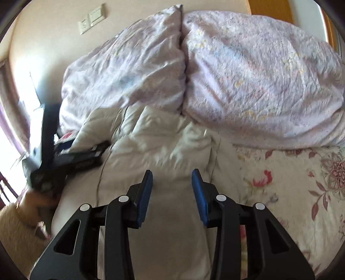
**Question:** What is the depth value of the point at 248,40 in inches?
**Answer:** The camera is 7.3 inches from the point at 248,40.

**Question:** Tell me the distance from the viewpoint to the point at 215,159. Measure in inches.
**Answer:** 5.5 inches or so.

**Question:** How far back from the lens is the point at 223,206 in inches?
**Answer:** 2.6 inches from the camera.

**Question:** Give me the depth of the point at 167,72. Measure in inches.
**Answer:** Estimated at 11.0 inches.

